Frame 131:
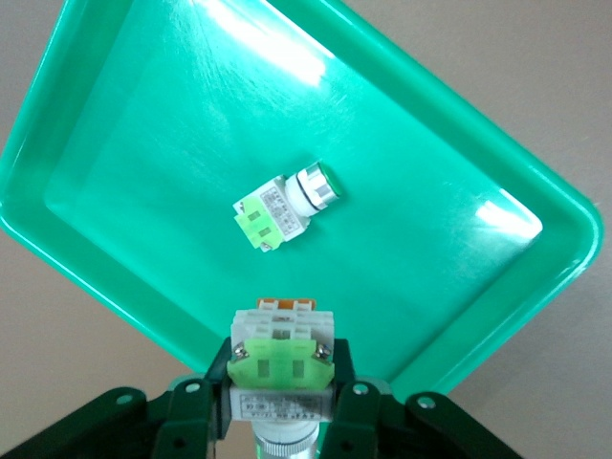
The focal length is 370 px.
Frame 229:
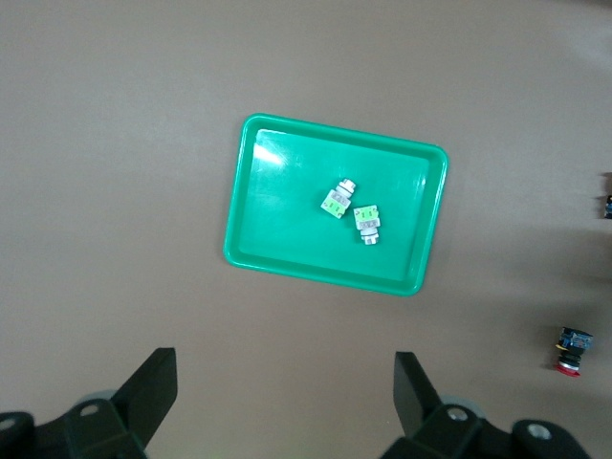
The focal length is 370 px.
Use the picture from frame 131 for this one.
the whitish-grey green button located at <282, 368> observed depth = 0.13 m
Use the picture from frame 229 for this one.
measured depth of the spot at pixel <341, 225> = 0.63 m
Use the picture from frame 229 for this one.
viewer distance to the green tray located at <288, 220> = 0.63 m
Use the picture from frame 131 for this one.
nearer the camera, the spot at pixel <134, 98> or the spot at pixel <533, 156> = The spot at pixel <533, 156>
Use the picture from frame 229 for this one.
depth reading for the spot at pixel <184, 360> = 0.67 m
